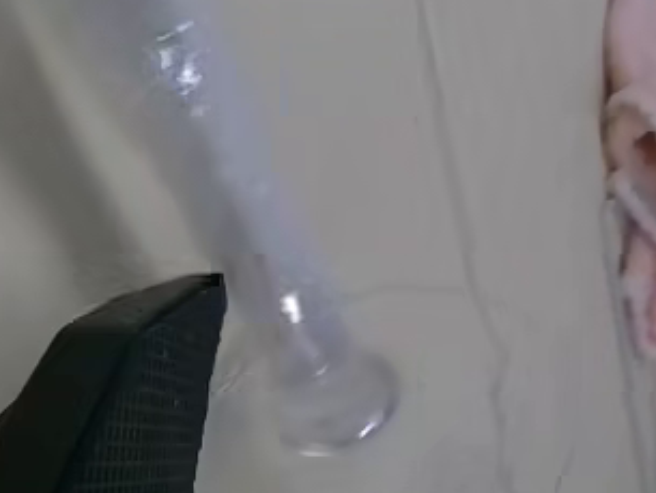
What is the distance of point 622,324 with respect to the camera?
0.545 meters

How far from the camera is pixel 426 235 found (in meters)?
0.263

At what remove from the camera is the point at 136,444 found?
0.248 feet

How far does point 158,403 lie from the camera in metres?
0.081

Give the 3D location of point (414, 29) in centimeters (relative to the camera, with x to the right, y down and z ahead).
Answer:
(2.7, -6.7, 25.9)

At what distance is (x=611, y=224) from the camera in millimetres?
508

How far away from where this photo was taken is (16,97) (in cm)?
11.8

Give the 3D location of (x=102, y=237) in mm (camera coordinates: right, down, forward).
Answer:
(-33, -1, 130)

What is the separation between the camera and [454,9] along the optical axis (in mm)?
290

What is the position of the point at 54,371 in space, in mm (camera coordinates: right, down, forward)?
(-22, 10, 73)

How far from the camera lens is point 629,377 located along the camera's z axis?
56.1 cm

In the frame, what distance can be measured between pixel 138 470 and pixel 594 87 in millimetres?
466

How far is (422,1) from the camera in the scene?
266mm

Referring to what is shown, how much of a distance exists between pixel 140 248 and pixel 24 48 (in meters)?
0.035

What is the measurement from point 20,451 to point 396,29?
0.205m
